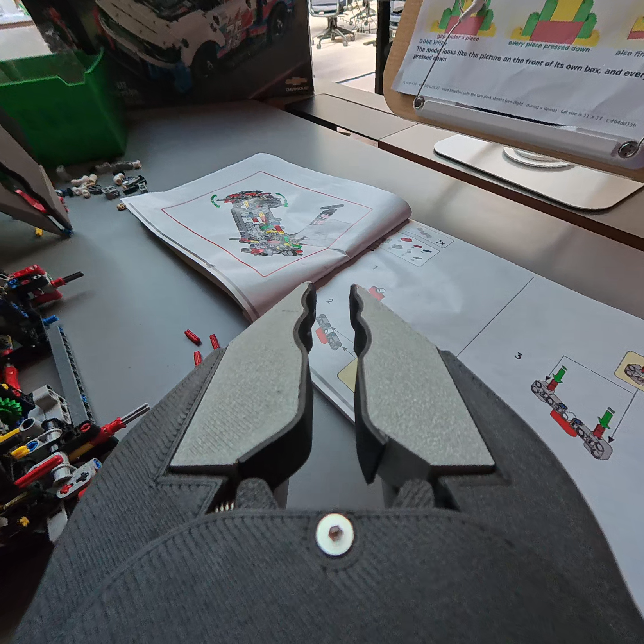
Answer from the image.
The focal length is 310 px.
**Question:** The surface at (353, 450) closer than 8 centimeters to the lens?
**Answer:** no

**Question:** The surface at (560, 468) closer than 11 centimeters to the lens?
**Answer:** yes

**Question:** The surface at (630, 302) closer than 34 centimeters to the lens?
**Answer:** yes

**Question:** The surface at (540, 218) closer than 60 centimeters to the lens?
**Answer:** yes

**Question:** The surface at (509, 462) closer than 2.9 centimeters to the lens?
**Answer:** no

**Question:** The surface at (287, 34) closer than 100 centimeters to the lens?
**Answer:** yes

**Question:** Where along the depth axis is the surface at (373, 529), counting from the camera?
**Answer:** approximately 5.0 centimeters

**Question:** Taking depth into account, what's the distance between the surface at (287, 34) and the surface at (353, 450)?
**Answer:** approximately 71.1 centimeters

